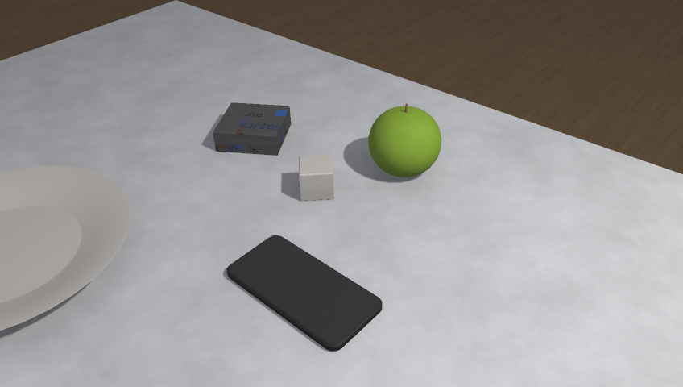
A string stretched from the cube @ 316,177 to the box @ 252,129 would measure 5 in.
The actual distance between pixel 131,159 and the phone @ 305,292 is close to 13 in.
The phone @ 305,292 sits 20 in from the camera.
The depth of the cube @ 316,177 is 24 in.
The Euclidean distance from pixel 273,351 to pixel 649,177 measures 18 in.
The box @ 252,129 is at a depth of 28 in.
The direct distance between pixel 27,351 and pixel 488,272 works out to 16 in.
